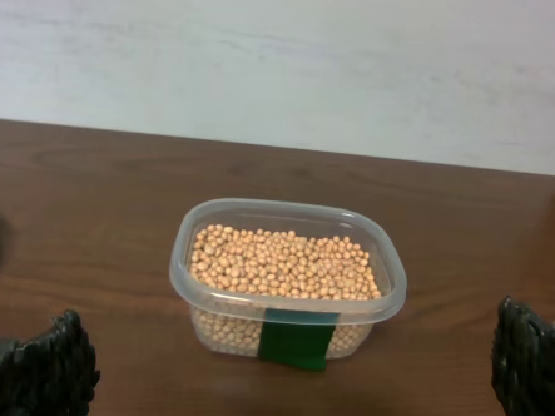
Please report the distance between the lens and point (x=80, y=58). In inches, please. Answer: 21.2
Compare the depth of point (x=431, y=234) and point (x=233, y=88); which is closer to the camera? Answer: point (x=431, y=234)
Between point (x=545, y=85) and point (x=444, y=390), which is further from where the shot was taken? Answer: point (x=545, y=85)
What is the distance between the camera and point (x=541, y=34)? In inches, please. Answer: 22.2
Say the depth of point (x=373, y=171). In inches, please. Answer: 23.5
